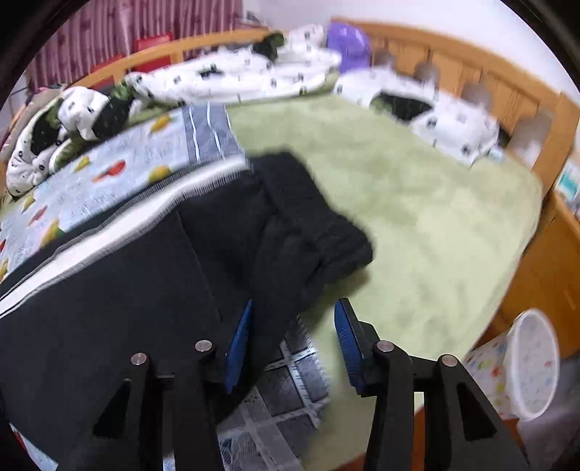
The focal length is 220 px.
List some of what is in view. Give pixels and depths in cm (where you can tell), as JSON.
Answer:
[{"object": "green blanket", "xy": [416, 217], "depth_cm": 23.9}, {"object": "pants", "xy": [144, 290], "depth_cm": 14.1}, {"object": "white spotted duvet", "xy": [236, 75], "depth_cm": 51.1}, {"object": "white bin", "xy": [533, 362]}]

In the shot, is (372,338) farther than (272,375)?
No

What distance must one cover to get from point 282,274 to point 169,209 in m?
0.123

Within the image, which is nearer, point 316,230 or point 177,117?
point 316,230

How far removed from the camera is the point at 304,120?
423mm

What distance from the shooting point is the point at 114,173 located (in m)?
0.293

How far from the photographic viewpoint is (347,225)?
156 mm

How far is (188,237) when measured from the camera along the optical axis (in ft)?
0.531

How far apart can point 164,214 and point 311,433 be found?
20.8 cm

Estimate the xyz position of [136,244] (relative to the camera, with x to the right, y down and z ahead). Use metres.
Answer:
(-0.142, -0.002, 0.165)

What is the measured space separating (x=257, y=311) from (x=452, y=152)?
531 mm

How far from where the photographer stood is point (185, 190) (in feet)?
0.595

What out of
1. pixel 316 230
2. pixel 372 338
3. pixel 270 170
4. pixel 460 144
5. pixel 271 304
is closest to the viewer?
pixel 372 338

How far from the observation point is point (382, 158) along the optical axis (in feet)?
1.071

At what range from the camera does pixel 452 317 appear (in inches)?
6.40

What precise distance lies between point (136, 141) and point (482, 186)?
0.724 m

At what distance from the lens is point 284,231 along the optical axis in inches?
5.76

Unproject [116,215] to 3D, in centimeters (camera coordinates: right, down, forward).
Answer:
(-19.5, -3.4, 18.6)
